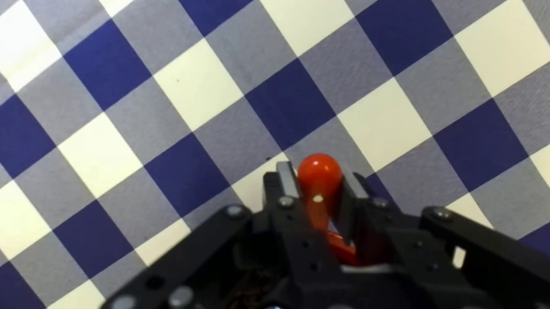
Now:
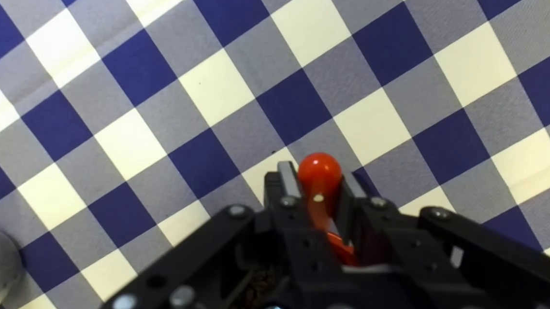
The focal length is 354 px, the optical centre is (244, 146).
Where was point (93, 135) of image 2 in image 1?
[56, 146]
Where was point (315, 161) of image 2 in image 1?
[315, 162]
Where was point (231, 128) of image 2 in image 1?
[217, 132]
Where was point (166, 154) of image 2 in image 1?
[142, 165]
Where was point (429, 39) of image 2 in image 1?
[448, 17]
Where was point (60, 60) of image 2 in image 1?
[16, 59]
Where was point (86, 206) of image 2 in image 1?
[51, 230]
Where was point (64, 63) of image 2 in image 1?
[19, 63]
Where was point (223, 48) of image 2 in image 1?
[203, 37]
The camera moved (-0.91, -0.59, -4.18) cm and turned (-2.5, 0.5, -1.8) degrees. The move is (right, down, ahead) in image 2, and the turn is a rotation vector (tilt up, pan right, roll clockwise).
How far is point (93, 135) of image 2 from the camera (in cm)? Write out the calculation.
In image 1: (56, 146)
Lens distortion: small
Corrected for the turn = (56, 146) rotated by (2.5, -0.5, 1.8) degrees = (52, 125)
Disparity in x = 52 − 93 = -41 px
Pixels from centre = 52 − 244 = -192 px
Depth = (focal length × move right − pixels from centre × move ahead) ÷ disparity = (354 × (-0.91) − (-192) × (-4.18)) ÷ (-41) = (-322.14 − 802.56) ÷ (-41) = -1124.7 ÷ (-41) = 27.4 cm
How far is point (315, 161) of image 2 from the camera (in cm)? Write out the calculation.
In image 1: (315, 162)
Lens distortion: small
Corrected for the turn = (315, 162) rotated by (2.5, -0.5, 1.8) degrees = (311, 149)
Disparity in y = 149 − 161 = -12 px
Pixels from centre = 149 − 146 = 3 px
Depth = (focal length × move down − pixels from centre × move ahead) ÷ disparity = (354 × (-0.59) − 3 × (-4.18)) ÷ (-12) = (-208.86 − (-12.54)) ÷ (-12) = -196.32 ÷ (-12) = 16.4 cm
